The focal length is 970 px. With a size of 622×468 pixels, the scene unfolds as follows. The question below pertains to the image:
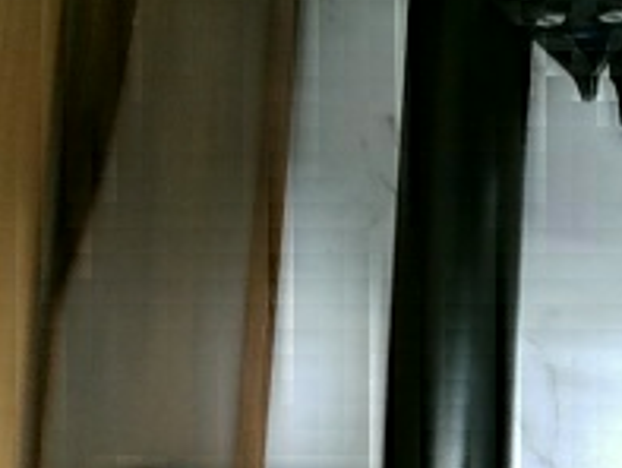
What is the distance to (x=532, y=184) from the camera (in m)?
0.24

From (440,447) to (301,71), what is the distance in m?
0.13

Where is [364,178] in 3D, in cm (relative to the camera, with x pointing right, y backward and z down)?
(1.3, -24.5, -1.4)

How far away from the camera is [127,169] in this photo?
152 millimetres

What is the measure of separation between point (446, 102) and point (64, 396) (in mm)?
72

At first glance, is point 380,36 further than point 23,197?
Yes

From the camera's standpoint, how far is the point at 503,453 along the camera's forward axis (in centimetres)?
15.0

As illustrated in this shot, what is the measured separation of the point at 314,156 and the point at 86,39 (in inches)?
4.60

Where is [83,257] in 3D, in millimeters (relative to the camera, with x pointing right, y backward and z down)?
(-30, -136, 3)

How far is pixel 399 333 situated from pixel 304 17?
124 millimetres

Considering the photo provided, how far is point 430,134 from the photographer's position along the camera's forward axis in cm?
15.6

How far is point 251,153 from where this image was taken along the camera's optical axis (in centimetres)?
22.1

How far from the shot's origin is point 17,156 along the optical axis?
0.12 metres

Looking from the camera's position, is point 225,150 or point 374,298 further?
point 374,298

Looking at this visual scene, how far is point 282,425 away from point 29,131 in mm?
133

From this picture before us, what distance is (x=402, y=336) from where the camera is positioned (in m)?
0.15

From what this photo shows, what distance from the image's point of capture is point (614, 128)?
0.24 m

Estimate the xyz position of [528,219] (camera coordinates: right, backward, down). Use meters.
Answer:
(0.054, -0.237, -0.004)

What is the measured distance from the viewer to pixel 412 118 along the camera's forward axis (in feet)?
0.52

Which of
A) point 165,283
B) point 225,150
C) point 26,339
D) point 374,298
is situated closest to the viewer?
point 26,339

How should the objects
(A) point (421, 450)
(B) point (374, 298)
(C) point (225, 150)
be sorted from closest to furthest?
(A) point (421, 450) < (C) point (225, 150) < (B) point (374, 298)

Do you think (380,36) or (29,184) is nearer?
(29,184)
